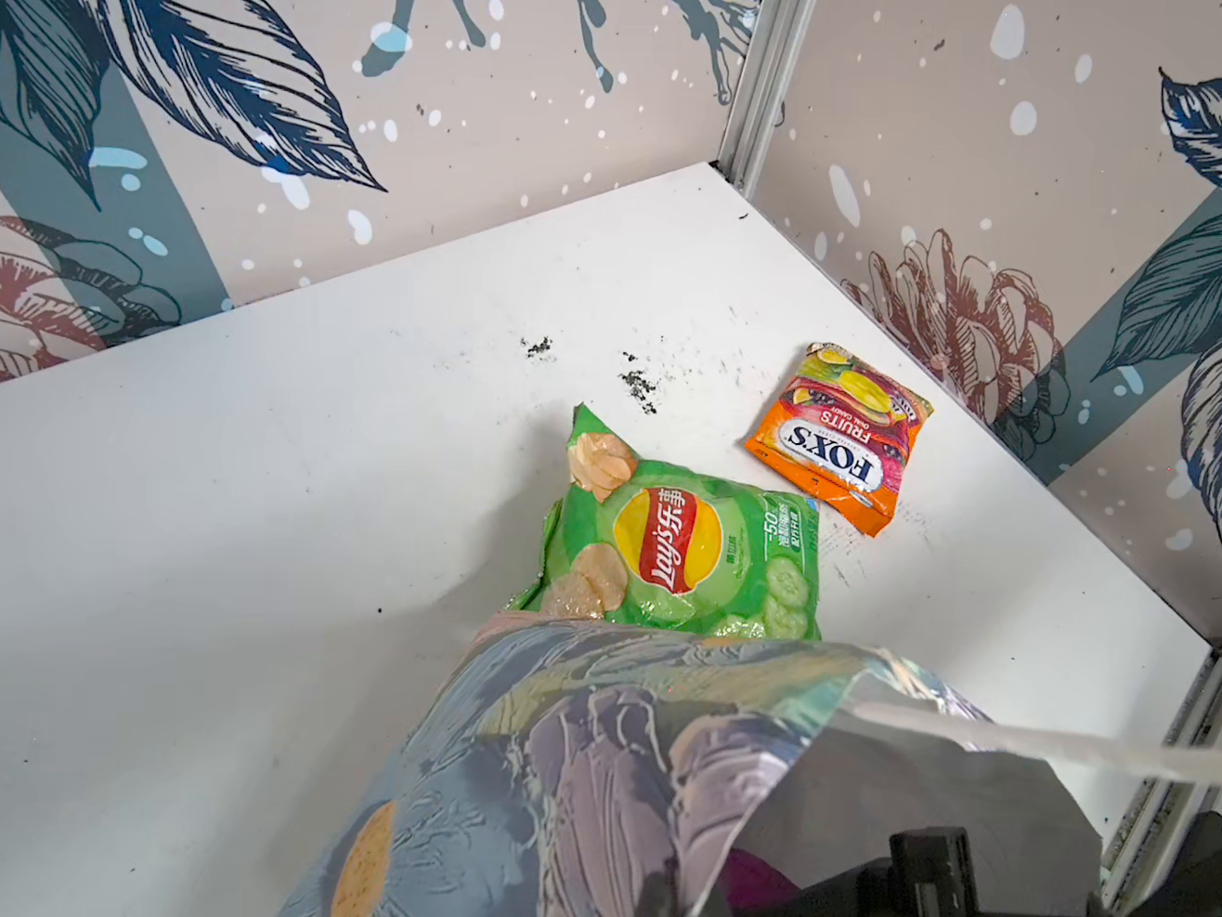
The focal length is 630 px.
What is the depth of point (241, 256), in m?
0.482
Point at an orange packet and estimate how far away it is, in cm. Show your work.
Location: (838, 430)
Edges: (784, 391), (903, 472)
Apparent size = √((903 - 784)² + (472 - 391)²) = 144 px
Real size ≈ 12.3 cm
Depth = focal length · real size / apparent size = 630 · 12.3 / 144 = 53.8 cm
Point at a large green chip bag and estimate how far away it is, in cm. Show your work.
Location: (671, 546)
Edges: (554, 508), (817, 592)
Apparent size = √((817 - 554)² + (592 - 508)²) = 276 px
Real size ≈ 18.9 cm
Depth = focal length · real size / apparent size = 630 · 18.9 / 276 = 43.1 cm
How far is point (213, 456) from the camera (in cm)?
42.6
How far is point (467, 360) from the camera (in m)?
0.517
